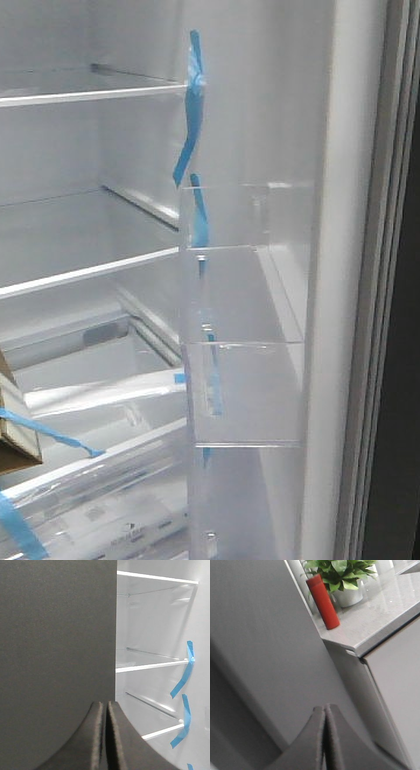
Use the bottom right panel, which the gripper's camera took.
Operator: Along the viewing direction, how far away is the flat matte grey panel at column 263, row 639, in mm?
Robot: 546
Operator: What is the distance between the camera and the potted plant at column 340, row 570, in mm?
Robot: 1094
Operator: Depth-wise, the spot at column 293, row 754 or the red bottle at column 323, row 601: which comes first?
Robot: spot at column 293, row 754
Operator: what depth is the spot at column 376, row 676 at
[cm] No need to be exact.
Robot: 79
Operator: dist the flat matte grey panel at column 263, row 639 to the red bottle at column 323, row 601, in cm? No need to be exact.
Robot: 45
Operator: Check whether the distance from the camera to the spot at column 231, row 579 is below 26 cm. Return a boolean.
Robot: false
